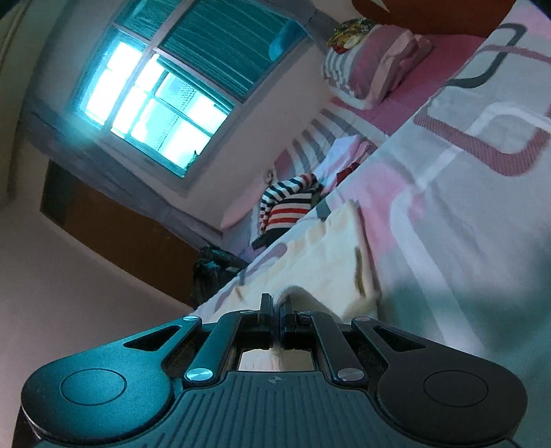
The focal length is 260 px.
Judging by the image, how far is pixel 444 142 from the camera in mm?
291

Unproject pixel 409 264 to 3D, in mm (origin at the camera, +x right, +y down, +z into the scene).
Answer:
(147, 28, 258)

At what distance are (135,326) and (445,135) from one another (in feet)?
9.53

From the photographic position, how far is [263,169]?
195.6cm

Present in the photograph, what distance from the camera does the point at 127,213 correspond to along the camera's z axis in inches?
83.30

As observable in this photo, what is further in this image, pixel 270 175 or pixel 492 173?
pixel 270 175

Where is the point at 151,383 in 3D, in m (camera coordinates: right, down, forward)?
(-0.029, 0.034, 0.048)

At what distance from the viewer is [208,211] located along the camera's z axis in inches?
84.79

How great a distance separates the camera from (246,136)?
1816 mm

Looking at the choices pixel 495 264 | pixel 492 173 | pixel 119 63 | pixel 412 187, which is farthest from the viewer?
pixel 119 63

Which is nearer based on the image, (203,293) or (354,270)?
(354,270)

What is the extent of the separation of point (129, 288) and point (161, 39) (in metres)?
2.51

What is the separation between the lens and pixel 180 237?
82.99 inches

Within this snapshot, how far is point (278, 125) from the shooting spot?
5.805 ft

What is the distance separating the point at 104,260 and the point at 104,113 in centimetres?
159.9

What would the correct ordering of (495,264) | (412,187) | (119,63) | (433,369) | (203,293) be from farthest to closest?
(119,63), (203,293), (412,187), (495,264), (433,369)

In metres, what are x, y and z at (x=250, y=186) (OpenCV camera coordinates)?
(-0.199, -0.397, 1.943)

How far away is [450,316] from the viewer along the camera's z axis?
0.19 meters

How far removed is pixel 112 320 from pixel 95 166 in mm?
1540

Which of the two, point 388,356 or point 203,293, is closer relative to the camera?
point 388,356

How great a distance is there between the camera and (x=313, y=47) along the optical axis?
142.3cm

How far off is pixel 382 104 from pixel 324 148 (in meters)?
0.40

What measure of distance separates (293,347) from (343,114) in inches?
58.30
